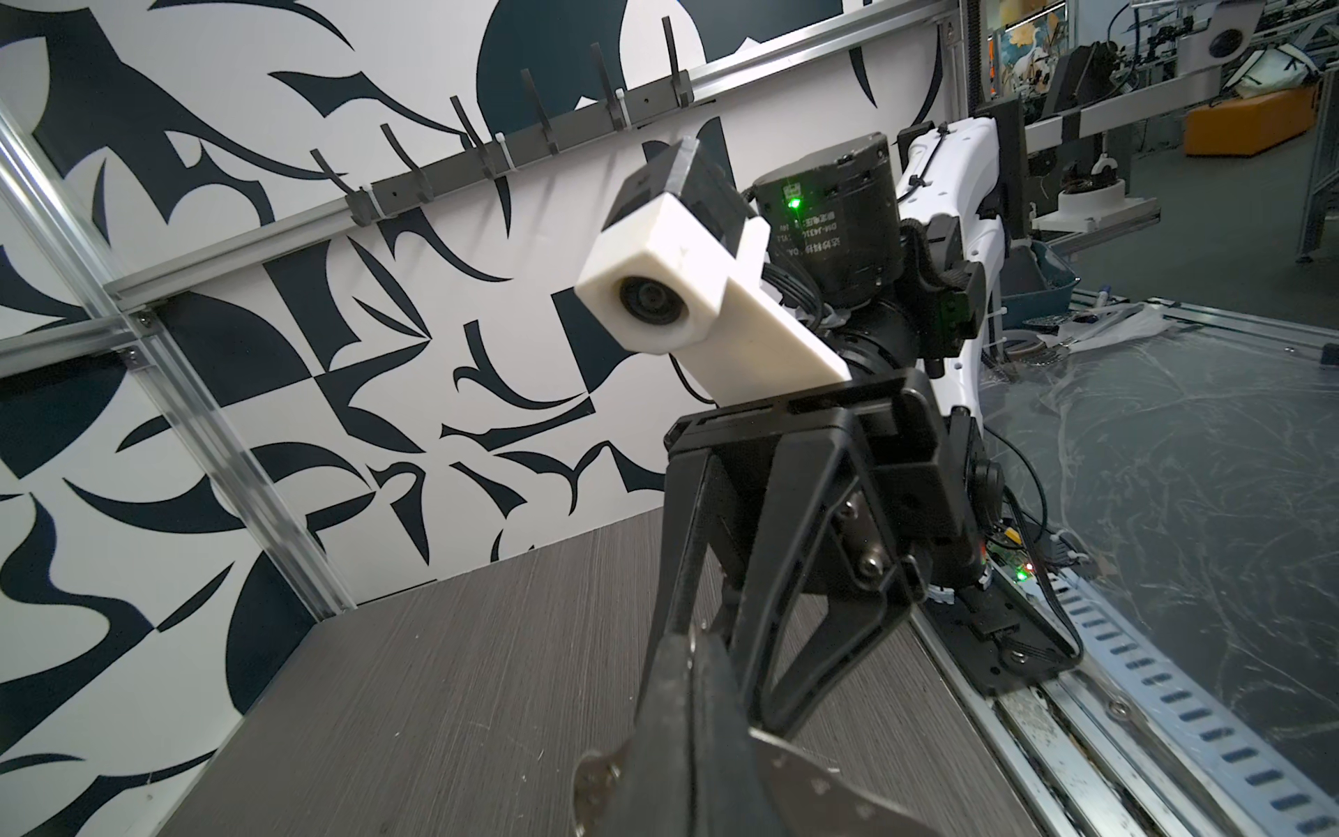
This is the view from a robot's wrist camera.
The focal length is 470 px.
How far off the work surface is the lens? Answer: roughly 0.350 meters
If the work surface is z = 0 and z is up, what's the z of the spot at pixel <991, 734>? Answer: roughly 0.000 meters
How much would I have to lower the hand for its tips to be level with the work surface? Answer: roughly 0.270 meters
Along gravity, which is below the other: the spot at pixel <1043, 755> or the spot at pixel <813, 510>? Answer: the spot at pixel <1043, 755>
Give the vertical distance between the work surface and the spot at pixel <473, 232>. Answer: roughly 0.378 meters
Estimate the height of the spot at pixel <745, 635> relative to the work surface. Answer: roughly 0.253 meters
